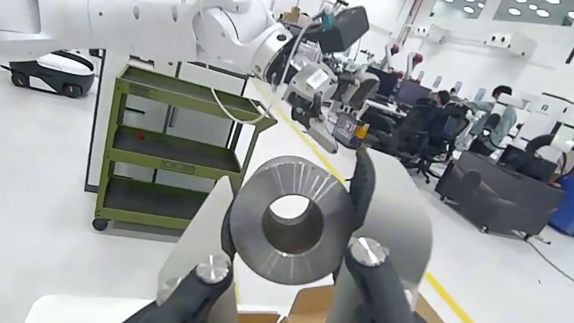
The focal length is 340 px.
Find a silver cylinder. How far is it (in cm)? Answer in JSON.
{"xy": [304, 248], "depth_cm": 11.1}
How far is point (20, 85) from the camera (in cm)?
275.0
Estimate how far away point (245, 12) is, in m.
0.45
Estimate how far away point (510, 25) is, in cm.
580.5
